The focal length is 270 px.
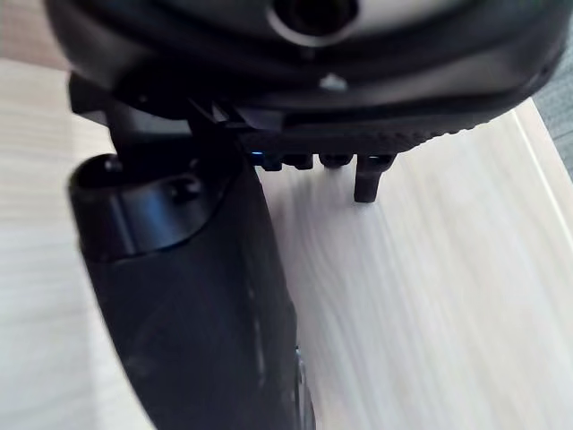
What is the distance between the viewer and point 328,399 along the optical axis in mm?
166

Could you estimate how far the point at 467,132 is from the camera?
15.3cm

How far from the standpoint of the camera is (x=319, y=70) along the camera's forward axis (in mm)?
48

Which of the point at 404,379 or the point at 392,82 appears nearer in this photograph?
the point at 392,82

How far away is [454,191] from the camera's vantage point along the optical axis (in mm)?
153

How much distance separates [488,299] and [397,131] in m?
0.130

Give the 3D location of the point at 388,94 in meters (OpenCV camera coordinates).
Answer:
(0.019, -0.024, 0.052)

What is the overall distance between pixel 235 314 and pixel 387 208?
123 millimetres

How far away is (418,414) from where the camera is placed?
146 millimetres

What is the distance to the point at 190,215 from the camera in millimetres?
52

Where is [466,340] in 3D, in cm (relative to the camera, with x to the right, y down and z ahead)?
(9.3, 6.5, 14.3)

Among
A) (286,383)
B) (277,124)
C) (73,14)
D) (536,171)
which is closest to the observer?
(73,14)

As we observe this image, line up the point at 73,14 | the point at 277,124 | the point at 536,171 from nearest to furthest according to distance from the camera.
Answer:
1. the point at 73,14
2. the point at 277,124
3. the point at 536,171

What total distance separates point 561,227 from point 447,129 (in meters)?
0.129

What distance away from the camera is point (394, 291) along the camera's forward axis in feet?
0.515

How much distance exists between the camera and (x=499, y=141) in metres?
0.146

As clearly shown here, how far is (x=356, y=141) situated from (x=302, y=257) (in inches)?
4.55

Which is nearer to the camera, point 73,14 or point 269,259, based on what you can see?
point 73,14

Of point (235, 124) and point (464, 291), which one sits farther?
point (464, 291)

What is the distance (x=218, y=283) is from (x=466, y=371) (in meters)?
0.150

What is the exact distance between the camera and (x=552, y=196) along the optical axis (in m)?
0.141

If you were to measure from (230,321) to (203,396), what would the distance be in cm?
2.0

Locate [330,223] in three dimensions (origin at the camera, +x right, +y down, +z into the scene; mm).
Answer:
(26, 3, 175)
